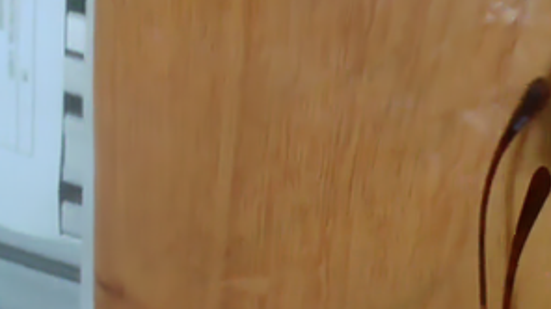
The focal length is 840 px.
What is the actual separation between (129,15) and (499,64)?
0.15 metres

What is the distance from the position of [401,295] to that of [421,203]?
45 millimetres

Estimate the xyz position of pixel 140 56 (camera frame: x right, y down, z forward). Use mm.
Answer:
(-54, -39, 351)

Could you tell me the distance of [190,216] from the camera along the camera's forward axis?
375mm

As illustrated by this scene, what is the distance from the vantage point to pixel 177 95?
1.156 feet

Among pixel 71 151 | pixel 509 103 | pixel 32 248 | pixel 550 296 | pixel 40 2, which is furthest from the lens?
pixel 32 248

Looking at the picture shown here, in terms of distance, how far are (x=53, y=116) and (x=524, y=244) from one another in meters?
0.21

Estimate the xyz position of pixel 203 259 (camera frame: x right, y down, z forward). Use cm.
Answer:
(-3.2, 4.7, 38.2)

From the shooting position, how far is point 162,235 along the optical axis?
0.38m

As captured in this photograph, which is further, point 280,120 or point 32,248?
point 32,248

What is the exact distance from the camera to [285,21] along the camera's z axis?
0.32 metres

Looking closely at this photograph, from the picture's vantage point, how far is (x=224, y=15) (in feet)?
1.08

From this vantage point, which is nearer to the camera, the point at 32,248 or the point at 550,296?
the point at 550,296

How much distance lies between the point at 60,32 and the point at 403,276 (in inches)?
6.82

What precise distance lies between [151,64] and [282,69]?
0.06 meters

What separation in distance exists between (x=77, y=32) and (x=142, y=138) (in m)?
0.05

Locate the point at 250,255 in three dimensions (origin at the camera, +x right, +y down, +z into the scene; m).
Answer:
(-0.011, 0.045, 0.372)

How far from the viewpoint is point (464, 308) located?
13.51 inches

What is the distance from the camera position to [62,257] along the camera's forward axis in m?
0.41

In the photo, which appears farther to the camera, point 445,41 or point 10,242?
point 10,242

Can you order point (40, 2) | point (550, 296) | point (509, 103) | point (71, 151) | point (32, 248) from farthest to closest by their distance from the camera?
point (32, 248) > point (71, 151) > point (40, 2) > point (550, 296) > point (509, 103)

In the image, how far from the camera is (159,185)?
37.3cm

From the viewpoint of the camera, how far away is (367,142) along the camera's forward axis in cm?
32.9
